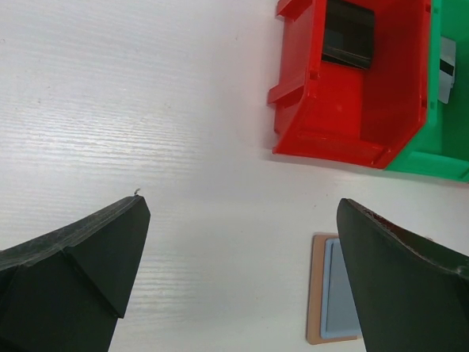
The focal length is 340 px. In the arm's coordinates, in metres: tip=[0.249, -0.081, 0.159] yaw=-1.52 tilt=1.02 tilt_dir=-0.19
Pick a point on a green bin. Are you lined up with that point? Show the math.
Green bin: at (465, 137)
Going straight down, the gripper lands at: (182, 198)
Offset right in the picture ≈ 0.310 m
Offset up in the picture ≈ 0.069 m
Picture right, in the arm's axes = (cos(yaw), sin(yaw)) = (cos(-1.52), sin(-1.52)) = (0.051, -0.999)
Picture up, in the arm's axes = (-sin(yaw), cos(yaw)) = (0.999, 0.051)
Move = offset right · picture right + offset up · picture up = 0.310 · (0.051, -0.999) + 0.069 · (0.999, 0.051) = (0.085, -0.306) m
New position = tip + move = (0.249, -0.081) + (0.085, -0.306) = (0.334, -0.387) m
Length of the move = √(0.085² + (-0.306)²) = 0.318 m
Lined up (within 0.02 m)? 0.318 ≥ 0.02, so no
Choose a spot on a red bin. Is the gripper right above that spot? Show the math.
Red bin: at (351, 110)
Going straight down, the gripper lands at: (182, 198)
Offset right in the picture ≈ 0.174 m
Offset up in the picture ≈ 0.092 m
Picture right, in the arm's axes = (cos(yaw), sin(yaw)) = (cos(-1.52), sin(-1.52)) = (0.051, -0.999)
Picture up, in the arm's axes = (-sin(yaw), cos(yaw)) = (0.999, 0.051)
Move = offset right · picture right + offset up · picture up = 0.174 · (0.051, -0.999) + 0.092 · (0.999, 0.051) = (0.101, -0.169) m
New position = tip + move = (0.249, -0.081) + (0.101, -0.169) = (0.350, -0.250) m
Length of the move = √(0.101² + (-0.169)²) = 0.197 m
Lined up (within 0.02 m)? 0.197 ≥ 0.02, so no
